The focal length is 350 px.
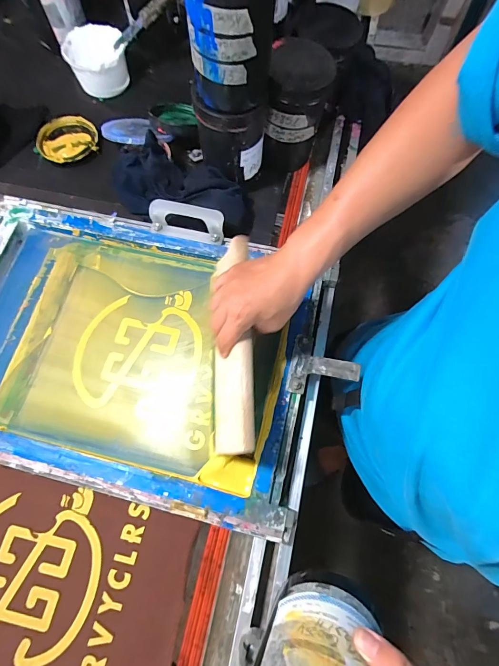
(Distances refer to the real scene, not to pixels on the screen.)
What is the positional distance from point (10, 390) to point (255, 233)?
0.46m

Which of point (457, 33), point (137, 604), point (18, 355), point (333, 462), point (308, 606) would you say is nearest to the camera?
point (308, 606)

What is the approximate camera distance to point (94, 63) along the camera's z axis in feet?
2.15

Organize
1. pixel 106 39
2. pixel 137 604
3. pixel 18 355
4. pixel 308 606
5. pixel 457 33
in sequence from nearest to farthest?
pixel 308 606
pixel 137 604
pixel 18 355
pixel 106 39
pixel 457 33

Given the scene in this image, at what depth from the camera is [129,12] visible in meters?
0.69

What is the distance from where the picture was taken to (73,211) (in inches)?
23.30

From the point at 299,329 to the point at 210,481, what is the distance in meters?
0.24

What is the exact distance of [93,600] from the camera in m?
0.44

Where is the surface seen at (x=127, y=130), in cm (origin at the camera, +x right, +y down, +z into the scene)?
(-21.9, -36.4, 62.8)

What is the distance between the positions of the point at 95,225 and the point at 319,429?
97.8cm

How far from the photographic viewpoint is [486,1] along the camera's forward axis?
177.1 cm

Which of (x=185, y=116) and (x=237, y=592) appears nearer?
(x=237, y=592)

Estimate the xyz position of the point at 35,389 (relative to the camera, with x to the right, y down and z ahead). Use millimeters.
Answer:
(-312, 83, 510)

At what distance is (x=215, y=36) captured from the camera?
39.6 cm

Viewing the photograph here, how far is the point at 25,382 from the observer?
0.52 metres

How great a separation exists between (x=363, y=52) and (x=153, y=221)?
1.821 ft

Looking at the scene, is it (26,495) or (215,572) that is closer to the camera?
(26,495)

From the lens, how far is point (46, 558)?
452mm

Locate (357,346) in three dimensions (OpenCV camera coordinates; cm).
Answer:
(18.0, 2.3, 58.0)

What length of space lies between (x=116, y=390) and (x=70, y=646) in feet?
1.01

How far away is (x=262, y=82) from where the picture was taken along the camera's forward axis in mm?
519

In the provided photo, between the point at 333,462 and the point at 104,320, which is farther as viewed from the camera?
the point at 333,462

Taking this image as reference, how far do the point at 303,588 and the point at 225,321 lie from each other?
0.26 m
